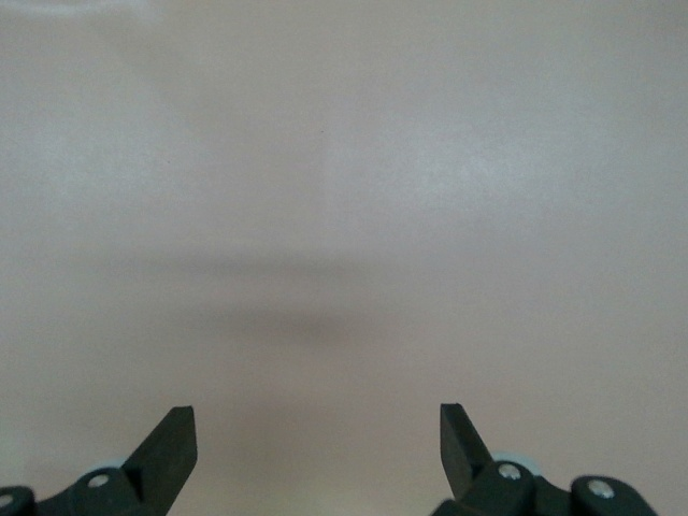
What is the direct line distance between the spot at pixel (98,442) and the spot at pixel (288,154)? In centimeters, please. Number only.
59.2

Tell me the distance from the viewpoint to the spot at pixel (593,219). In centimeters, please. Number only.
58.1

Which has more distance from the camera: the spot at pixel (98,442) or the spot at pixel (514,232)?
spot at pixel (98,442)

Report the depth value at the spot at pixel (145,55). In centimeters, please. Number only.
61.8

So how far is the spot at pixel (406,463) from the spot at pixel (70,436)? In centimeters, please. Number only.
58.0

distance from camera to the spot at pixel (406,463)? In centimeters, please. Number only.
65.8

